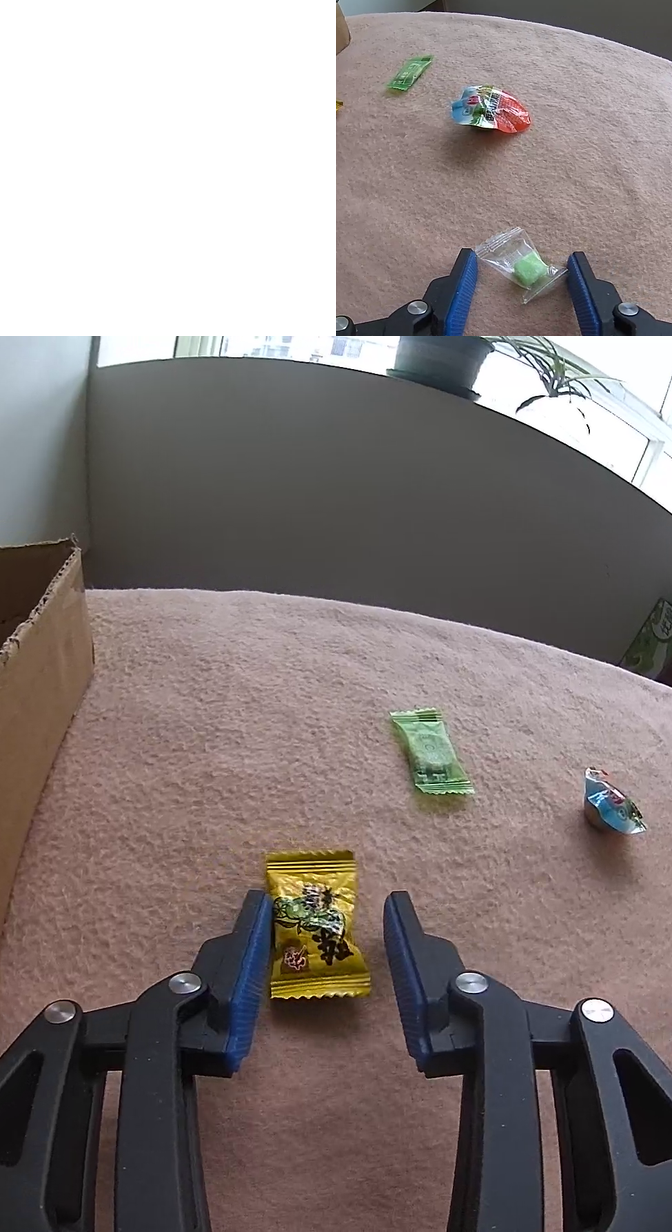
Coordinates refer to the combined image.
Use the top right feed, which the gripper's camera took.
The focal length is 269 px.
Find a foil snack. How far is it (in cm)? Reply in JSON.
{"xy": [489, 109], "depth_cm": 15.1}
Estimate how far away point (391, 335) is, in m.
0.06
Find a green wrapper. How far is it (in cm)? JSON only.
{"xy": [410, 72], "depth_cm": 19.6}
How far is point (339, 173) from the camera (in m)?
0.15
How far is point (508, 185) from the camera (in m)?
0.14
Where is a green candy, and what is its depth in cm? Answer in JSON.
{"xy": [524, 268], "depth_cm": 11.8}
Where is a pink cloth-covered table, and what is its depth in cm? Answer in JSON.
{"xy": [605, 175], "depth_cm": 14.7}
